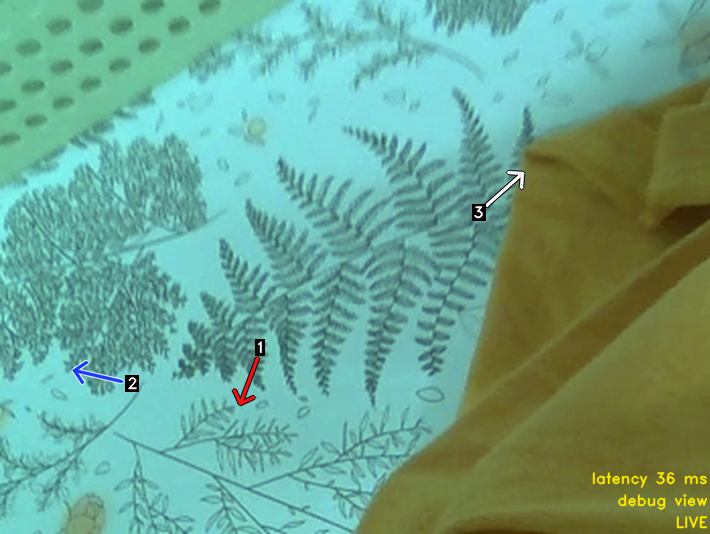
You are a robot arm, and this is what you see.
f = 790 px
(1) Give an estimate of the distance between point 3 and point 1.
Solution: 0.13 m
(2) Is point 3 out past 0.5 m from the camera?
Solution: nope
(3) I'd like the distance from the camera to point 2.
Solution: 0.32 m
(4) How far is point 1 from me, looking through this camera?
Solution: 0.28 m
